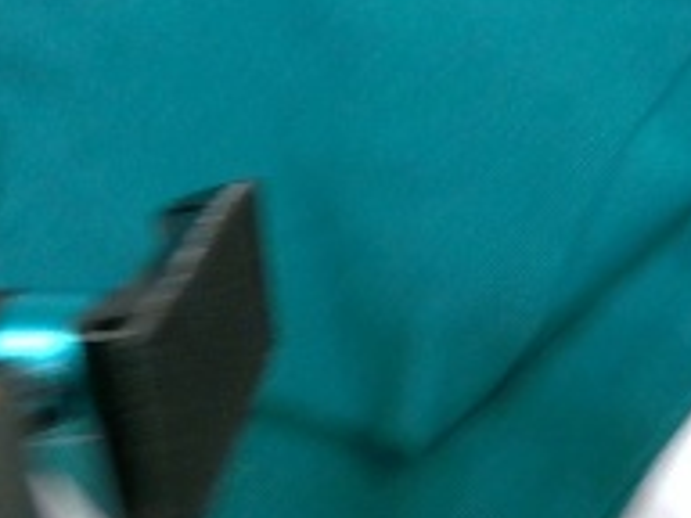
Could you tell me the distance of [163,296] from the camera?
0.287ft

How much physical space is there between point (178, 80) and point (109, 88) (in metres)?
0.016

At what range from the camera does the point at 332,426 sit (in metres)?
0.133

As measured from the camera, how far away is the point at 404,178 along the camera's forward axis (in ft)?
0.498

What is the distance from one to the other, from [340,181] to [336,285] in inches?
0.90

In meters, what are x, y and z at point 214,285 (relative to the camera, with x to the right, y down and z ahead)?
(-0.015, 0.003, 0.097)

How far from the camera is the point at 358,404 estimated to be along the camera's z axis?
5.23 inches

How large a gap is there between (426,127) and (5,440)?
106 mm

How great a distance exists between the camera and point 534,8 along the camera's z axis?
0.168m

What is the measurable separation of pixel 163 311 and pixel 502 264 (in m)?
0.069

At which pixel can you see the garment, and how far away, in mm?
(422, 113), 158 mm

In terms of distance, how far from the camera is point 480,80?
159mm

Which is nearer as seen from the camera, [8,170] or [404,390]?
[404,390]

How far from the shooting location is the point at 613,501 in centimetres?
11.8

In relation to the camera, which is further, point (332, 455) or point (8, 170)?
point (8, 170)

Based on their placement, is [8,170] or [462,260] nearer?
[462,260]

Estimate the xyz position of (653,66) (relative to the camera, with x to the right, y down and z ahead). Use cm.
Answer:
(6.2, -3.9, 15.1)

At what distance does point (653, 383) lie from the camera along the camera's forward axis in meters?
0.126
